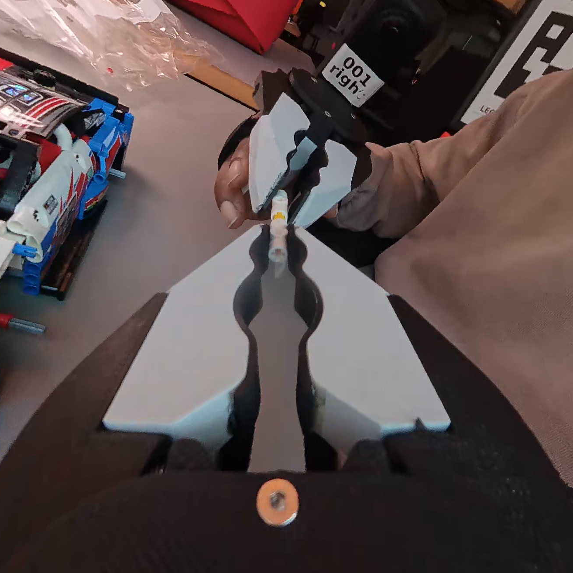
How far back from the spot at (x=230, y=200) is the spot at (x=399, y=89) along the optical axis? Roughly is fine.

~334 cm

How far does the spot at (x=358, y=177) lie from the point of view of this shot? Roughly is fine.

~22 cm

Is the spot at (x=484, y=316) at a shallower depth than the spot at (x=282, y=48)?

Yes

So how far away from us is the spot at (x=268, y=102) in this picture? Roughly is fine.

~20 cm

How far away from the viewer does the spot at (x=231, y=444) sit? Roughly is fine.

~18 cm

